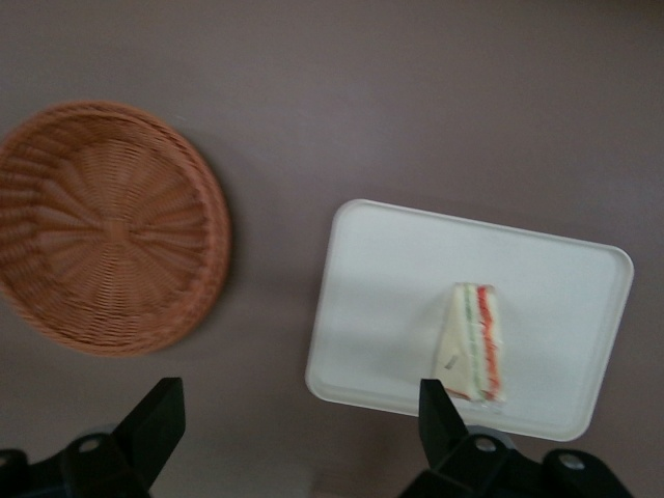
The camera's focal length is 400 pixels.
* **sensor-to-point [575, 376] distance:** 0.525 metres
* **sensor-to-point [529, 74] distance:** 0.474 metres
* **sensor-to-point [304, 135] distance:** 0.488 metres
* **sensor-to-point [444, 42] distance:** 0.470 metres
* **sensor-to-point [399, 84] distance:** 0.478 metres
* **sensor-to-point [536, 358] distance:** 0.523 metres
